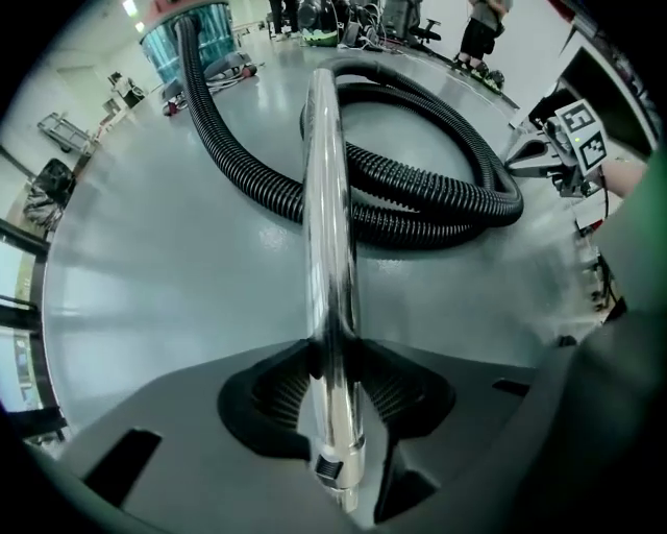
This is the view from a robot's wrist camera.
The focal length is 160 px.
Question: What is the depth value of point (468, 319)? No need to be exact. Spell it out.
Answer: thirteen centimetres

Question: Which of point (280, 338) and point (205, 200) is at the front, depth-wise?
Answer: point (280, 338)

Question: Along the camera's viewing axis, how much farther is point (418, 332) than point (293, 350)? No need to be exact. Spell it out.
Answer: five centimetres

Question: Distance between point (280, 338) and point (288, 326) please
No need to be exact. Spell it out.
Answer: one centimetre

